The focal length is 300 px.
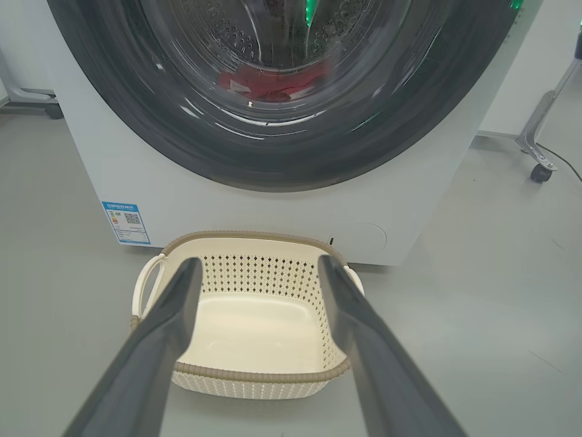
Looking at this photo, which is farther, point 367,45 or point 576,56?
point 576,56

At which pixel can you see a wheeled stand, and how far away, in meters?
[529,133], 0.977 meters

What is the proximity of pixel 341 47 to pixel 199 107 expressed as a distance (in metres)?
0.17

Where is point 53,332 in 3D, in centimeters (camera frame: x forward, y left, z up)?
(36.0, 32.6, -15.6)

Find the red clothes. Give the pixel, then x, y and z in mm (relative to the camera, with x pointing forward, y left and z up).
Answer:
(280,82), at (367, 13, 164)

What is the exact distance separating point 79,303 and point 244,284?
248 mm

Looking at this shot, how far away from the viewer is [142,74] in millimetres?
308

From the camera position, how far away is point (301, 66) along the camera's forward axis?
14.20 inches

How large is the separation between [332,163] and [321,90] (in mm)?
88

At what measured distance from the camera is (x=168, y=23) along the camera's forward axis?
321 mm

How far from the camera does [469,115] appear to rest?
38.1 cm

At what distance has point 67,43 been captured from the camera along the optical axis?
28.0 cm

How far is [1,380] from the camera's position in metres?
0.30

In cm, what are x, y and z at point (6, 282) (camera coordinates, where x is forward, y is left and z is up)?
(38.6, 42.5, -9.5)

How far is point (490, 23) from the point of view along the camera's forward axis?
0.890 ft

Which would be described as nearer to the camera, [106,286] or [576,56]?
[106,286]

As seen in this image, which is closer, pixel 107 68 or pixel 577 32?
pixel 107 68

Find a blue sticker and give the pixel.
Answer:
(126, 223)

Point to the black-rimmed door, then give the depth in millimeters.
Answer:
(158, 108), 323 millimeters

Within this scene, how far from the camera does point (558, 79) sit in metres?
0.88

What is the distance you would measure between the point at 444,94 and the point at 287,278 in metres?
0.31
